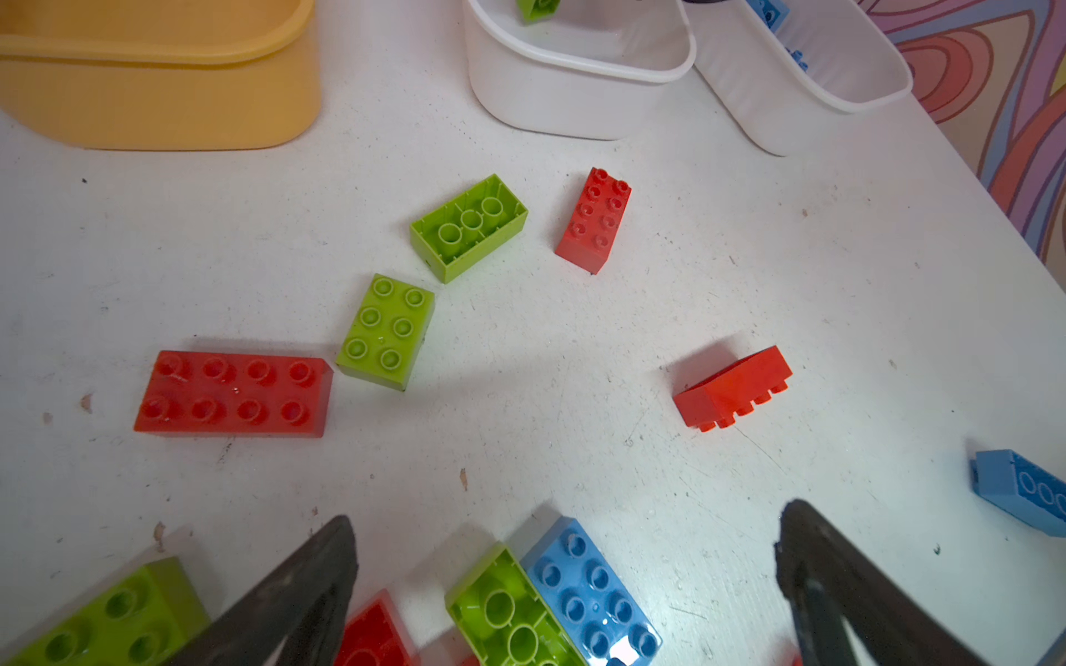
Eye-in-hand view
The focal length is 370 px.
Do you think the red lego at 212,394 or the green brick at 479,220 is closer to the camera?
red lego

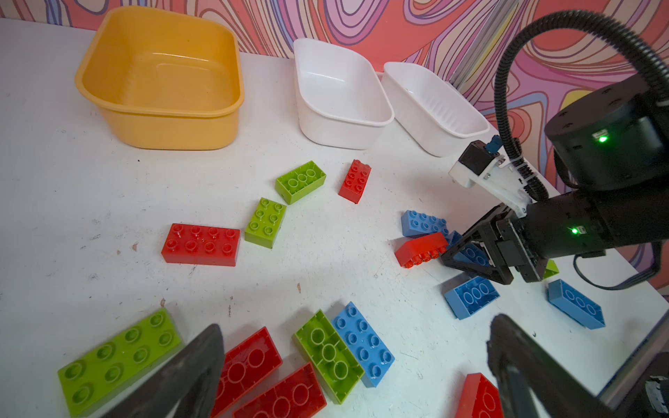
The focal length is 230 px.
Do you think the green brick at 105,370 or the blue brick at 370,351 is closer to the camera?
green brick

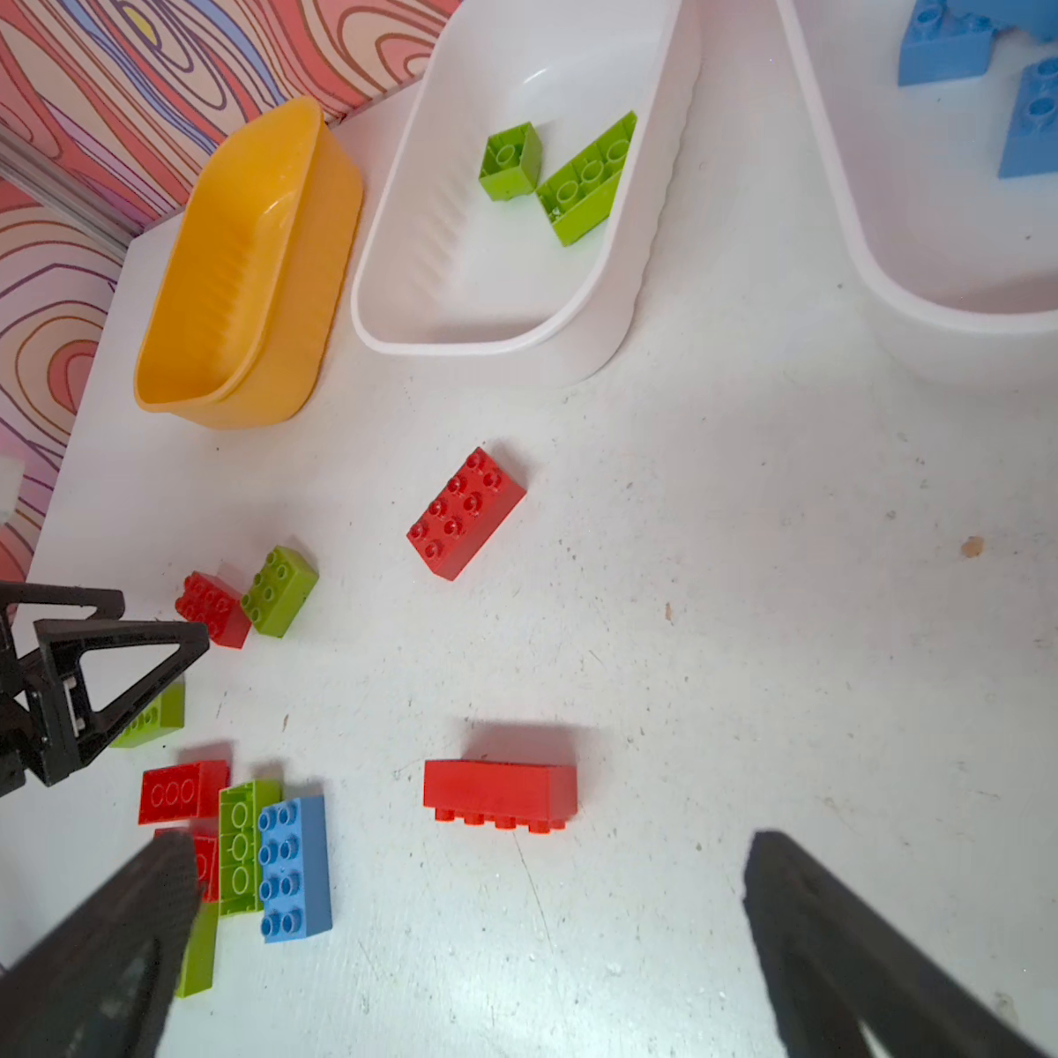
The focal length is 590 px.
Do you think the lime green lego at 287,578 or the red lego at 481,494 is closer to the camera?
red lego

